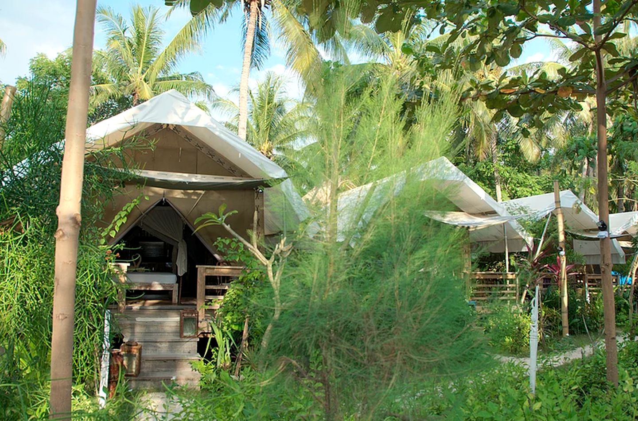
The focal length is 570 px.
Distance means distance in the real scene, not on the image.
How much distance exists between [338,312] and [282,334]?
22 cm

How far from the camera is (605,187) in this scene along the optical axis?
356cm

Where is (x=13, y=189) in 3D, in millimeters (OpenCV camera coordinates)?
(-1670, -114, 3113)

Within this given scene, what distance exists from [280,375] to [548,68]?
2150 centimetres

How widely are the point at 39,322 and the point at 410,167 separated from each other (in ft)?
7.07

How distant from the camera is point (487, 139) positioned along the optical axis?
64.2ft

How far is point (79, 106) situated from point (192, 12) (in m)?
0.75

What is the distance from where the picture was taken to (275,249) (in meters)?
2.80

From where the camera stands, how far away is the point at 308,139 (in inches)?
91.8

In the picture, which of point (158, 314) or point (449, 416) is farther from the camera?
point (158, 314)

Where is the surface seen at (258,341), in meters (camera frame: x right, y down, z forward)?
(-0.30, 0.65, 2.81)

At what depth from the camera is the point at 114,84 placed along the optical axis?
66.9 ft

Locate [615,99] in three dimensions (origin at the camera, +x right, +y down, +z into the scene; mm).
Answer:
(2539, -953, 4875)

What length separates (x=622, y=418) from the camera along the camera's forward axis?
2.96 m

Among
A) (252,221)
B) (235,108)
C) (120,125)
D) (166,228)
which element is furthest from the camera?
(235,108)

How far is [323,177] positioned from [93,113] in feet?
63.1

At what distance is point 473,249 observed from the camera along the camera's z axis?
11.0ft

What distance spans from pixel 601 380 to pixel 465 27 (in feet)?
8.51

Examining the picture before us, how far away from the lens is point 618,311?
9.76 metres

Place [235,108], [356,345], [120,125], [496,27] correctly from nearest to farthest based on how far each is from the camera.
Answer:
[356,345]
[496,27]
[120,125]
[235,108]

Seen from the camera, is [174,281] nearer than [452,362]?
No

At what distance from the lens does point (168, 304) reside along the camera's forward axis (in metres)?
7.91

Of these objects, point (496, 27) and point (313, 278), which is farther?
point (496, 27)
